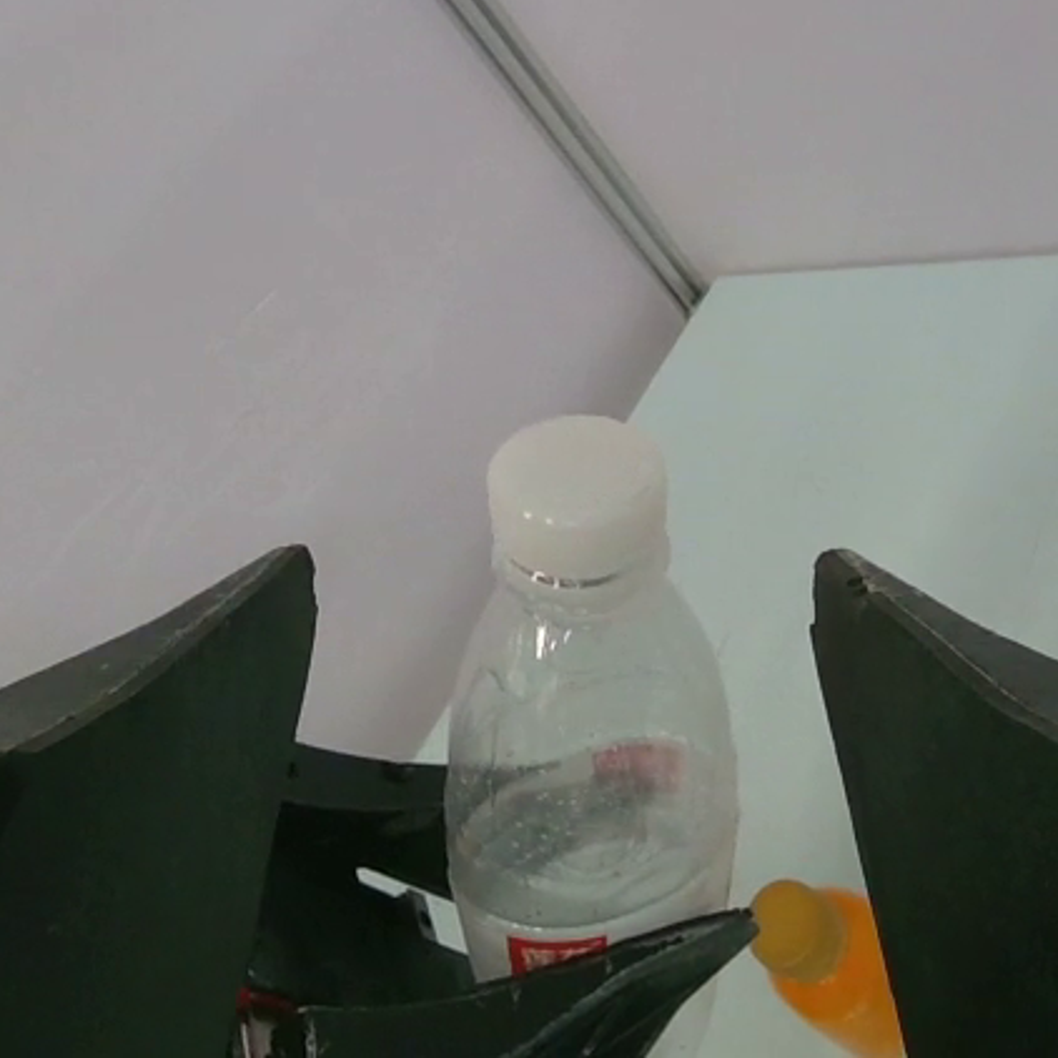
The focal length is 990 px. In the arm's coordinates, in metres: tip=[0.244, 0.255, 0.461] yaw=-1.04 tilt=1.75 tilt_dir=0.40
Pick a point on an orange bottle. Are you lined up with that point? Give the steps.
Orange bottle: pixel (828, 966)
Going straight down, the gripper lands: below the picture
Offset right in the picture ~ -0.110 m
Offset up in the picture ~ 0.093 m
Picture right, in the arm's axes = (cos(yaw), sin(yaw)) = (cos(-1.04), sin(-1.04)) = (0.506, -0.862)
Picture up, in the arm's axes = (-sin(yaw), cos(yaw)) = (0.862, 0.506)
Move = offset right * picture right + offset up * picture up = -0.110 * (0.506, -0.862) + 0.093 * (0.862, 0.506) = (0.025, 0.142) m
New position = tip + move = (0.244, 0.255) + (0.025, 0.142) = (0.269, 0.397) m
Length of the move = sqrt(0.025**2 + 0.142**2) = 0.144 m
Lined up (within 0.02 m)? 0.144 >= 0.02, so no
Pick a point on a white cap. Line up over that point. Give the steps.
White cap: pixel (575, 500)
Going straight down, the gripper lands: below the picture
Offset right in the picture ~ -0.007 m
Offset up in the picture ~ 0.032 m
Picture right, in the arm's axes = (cos(yaw), sin(yaw)) = (cos(-1.04), sin(-1.04)) = (0.506, -0.862)
Picture up, in the arm's axes = (-sin(yaw), cos(yaw)) = (0.862, 0.506)
Move = offset right * picture right + offset up * picture up = -0.007 * (0.506, -0.862) + 0.032 * (0.862, 0.506) = (0.024, 0.022) m
New position = tip + move = (0.244, 0.255) + (0.024, 0.022) = (0.268, 0.277) m
Length of the move = sqrt(0.024**2 + 0.022**2) = 0.033 m
Lined up before the move (within 0.02 m)? 0.033 >= 0.02, so no
